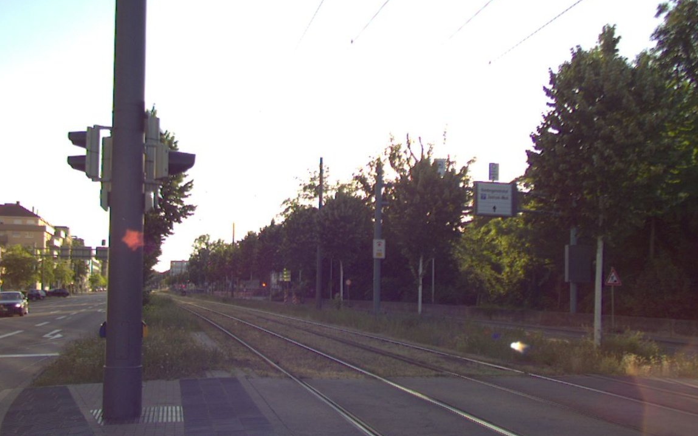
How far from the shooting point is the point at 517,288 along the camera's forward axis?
1642 inches

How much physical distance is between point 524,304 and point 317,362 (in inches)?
1072

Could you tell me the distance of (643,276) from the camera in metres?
31.3

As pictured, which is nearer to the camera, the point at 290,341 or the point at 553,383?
the point at 553,383

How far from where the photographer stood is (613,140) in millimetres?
14935

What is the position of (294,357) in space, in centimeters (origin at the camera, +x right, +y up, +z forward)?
(-124, -306, 1347)

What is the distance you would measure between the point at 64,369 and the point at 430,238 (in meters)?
17.2

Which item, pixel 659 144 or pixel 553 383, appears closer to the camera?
pixel 553 383

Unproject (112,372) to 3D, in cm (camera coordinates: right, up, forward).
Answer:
(-387, -245, 936)

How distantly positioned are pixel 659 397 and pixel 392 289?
48894 millimetres

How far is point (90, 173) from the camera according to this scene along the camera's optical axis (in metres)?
6.58

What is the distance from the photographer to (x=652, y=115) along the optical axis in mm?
14403

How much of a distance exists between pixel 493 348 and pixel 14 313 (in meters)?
29.4

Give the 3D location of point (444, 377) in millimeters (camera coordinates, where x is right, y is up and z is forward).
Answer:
(1619, -2693, 10605)

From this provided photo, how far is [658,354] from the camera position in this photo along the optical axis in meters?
14.8

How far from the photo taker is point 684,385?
1033 cm

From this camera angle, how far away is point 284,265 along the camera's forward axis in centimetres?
4349

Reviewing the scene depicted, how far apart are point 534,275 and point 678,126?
26049 millimetres

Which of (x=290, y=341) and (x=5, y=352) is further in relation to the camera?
(x=290, y=341)

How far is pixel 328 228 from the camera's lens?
3390cm

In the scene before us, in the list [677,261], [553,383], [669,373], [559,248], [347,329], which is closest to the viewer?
[553,383]

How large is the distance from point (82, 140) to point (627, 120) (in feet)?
45.0

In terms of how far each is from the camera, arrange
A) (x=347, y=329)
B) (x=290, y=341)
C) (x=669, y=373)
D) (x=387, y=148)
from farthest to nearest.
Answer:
(x=387, y=148) > (x=347, y=329) > (x=290, y=341) > (x=669, y=373)
